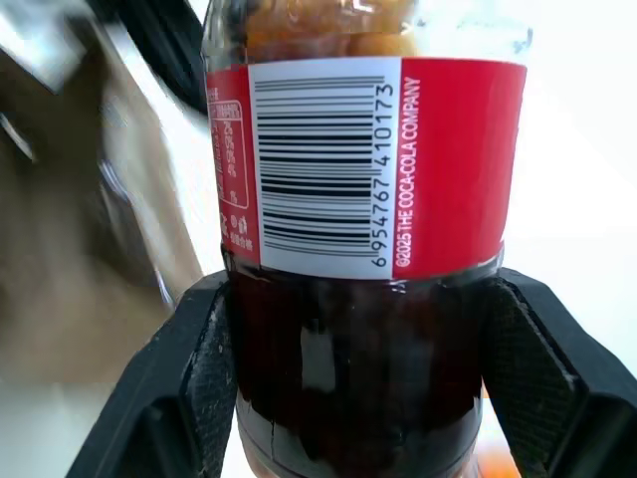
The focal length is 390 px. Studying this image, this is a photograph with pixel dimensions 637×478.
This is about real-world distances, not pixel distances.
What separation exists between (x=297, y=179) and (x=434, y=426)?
5.3 cm

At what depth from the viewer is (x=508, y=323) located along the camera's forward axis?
0.072 m

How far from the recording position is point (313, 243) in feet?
0.202

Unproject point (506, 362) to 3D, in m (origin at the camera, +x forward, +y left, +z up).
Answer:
(0.072, -0.036, -0.023)

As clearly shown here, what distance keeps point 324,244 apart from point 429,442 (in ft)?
0.146

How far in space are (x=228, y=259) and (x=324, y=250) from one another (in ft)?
0.075

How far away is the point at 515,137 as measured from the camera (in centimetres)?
6.7

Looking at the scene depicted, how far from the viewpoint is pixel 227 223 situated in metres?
0.072

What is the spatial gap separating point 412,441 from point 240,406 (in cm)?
3.6

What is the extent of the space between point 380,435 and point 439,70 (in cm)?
6.1

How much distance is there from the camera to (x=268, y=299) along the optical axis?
6.8 centimetres

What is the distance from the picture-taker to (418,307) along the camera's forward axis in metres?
0.064

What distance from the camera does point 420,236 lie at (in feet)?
0.199

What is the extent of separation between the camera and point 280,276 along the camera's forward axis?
0.215ft

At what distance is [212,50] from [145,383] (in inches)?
2.17

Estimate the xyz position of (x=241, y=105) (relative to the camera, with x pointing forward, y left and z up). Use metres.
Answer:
(0.062, 0.011, 0.021)

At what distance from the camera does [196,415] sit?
6.0 cm

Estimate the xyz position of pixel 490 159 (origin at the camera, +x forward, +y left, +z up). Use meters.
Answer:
(0.062, -0.028, 0.013)
